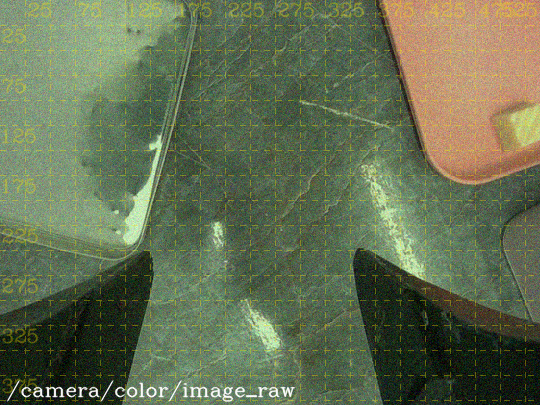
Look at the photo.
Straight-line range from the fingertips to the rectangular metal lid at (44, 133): 181 millimeters.
